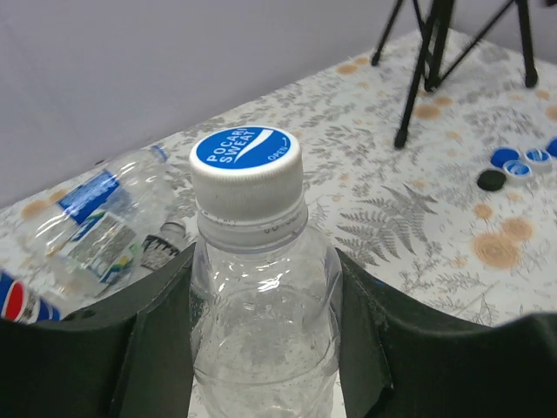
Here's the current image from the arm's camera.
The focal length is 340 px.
### Can you tell how far the spot at (501,151) is from the camera?
1. 0.441m
2. 0.269m
1

### please estimate depth for the spot at (412,178)
1. 0.210m
2. 0.454m
2

### How far apart are the spot at (238,293) and the spot at (412,178) in real space, point to point?
1. 0.643m
2. 0.417m
3. 0.991m
2

### For this image, is the camera closer to the spot at (435,219) or not, when compared with the spot at (238,293)?
1. No
2. Yes
1

### Of the spot at (122,381) and the spot at (473,285), is the latter farther from the camera?
1. Yes
2. No
1

### How far back from the lens is the spot at (84,215)?
1. 0.447m
2. 0.642m
1

### The spot at (501,151) to the spot at (473,285), how far?
1. 0.092m
2. 0.137m
3. 0.204m
3

